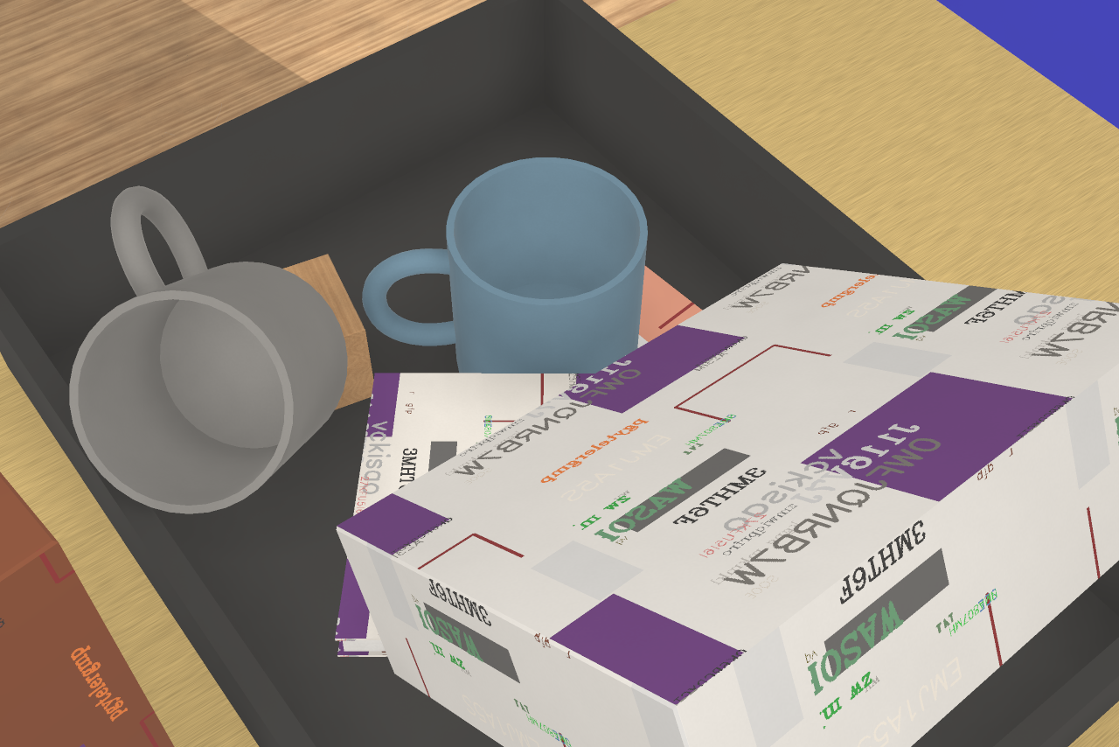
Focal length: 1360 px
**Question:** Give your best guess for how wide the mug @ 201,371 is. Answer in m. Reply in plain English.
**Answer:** The real width of the mug @ 201,371 is roughly 0.081 m.

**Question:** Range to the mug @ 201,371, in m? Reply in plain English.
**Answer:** In this image, the depth of the mug @ 201,371 is roughly 0.538 m.

